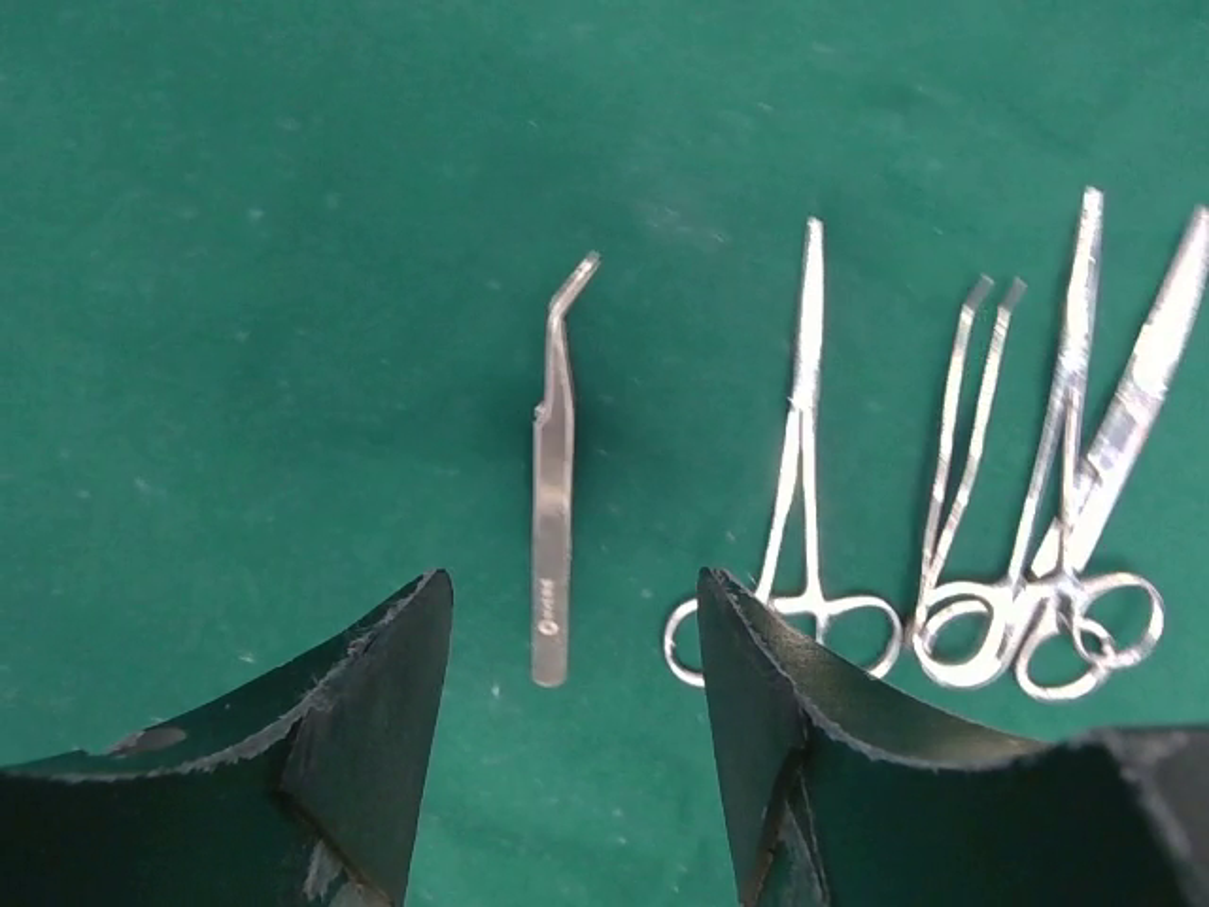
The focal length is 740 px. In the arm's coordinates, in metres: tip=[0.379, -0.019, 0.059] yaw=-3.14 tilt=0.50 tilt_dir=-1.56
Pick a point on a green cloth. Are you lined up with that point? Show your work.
Green cloth: pixel (295, 222)
Where the gripper would land: (583, 498)
Gap right in the picture ≈ -0.064 m
Gap up in the picture ≈ 0.067 m
Picture right, in the arm's axes = (cos(yaw), sin(yaw)) = (cos(-3.14), sin(-3.14)) = (-1.000, -0.002)
Picture up, in the arm's axes = (-sin(yaw), cos(yaw)) = (0.002, -1.000)
Move = gap right * picture right + gap up * picture up = -0.064 * (-1.000, -0.002) + 0.067 * (0.002, -1.000) = (0.064, -0.067) m
Goal = tip + move = (0.379, -0.019) + (0.064, -0.067) = (0.443, -0.086) m
Distance to move = sqrt(0.064^2 + (-0.067)^2) = 0.093 m
Lined up (within 0.02 m)? 0.093 >= 0.02, so no
